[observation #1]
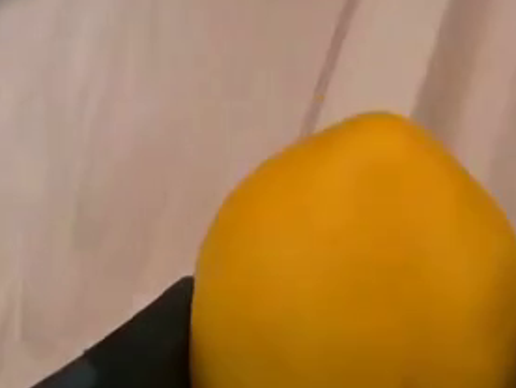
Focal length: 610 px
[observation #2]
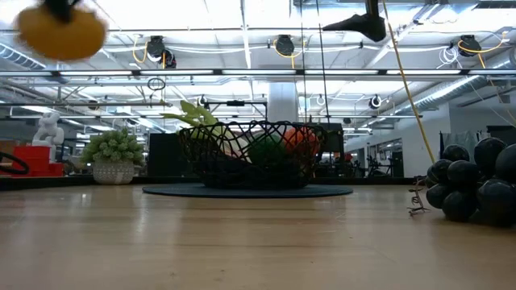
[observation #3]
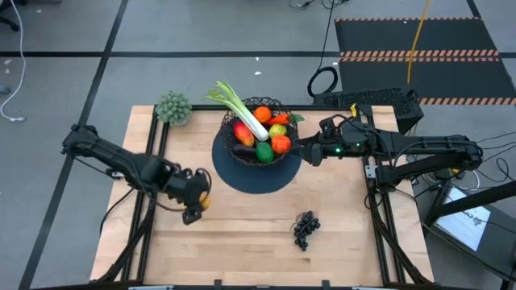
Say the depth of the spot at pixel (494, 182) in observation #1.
28.5 centimeters
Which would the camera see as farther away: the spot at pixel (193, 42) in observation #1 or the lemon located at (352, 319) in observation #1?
The spot at pixel (193, 42) in observation #1
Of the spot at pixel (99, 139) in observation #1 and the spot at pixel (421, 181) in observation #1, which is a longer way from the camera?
The spot at pixel (99, 139) in observation #1
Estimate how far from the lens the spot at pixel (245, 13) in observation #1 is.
25.9 centimeters
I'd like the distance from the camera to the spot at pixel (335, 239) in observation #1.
7.9 centimeters
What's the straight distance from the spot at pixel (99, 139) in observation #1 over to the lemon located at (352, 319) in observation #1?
19.4 centimeters
